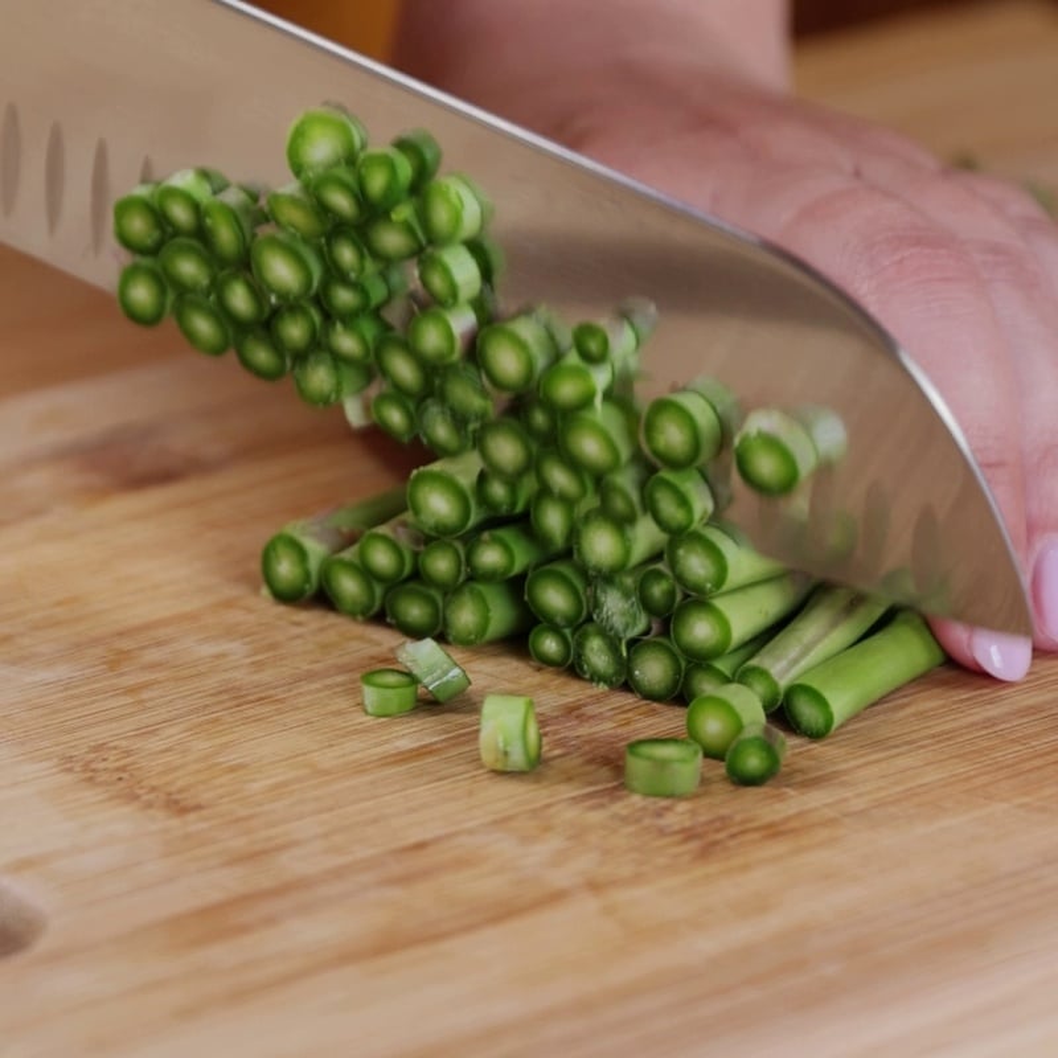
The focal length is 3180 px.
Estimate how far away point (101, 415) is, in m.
0.589
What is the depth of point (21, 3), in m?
0.537
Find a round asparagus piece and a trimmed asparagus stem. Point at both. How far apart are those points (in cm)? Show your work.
Round asparagus piece: pixel (508, 733), depth ~ 46.0 cm
Trimmed asparagus stem: pixel (861, 675), depth ~ 47.6 cm
Gap in the image plane ~ 5.3 cm
Depth gap = 47.6 - 46.0 = 1.6 cm
Distance = sqrt(gap in the image plane**2 + depth gap**2) = sqrt(5.3**2 + 1.6**2) = 5.5 cm
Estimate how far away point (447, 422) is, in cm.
49.3
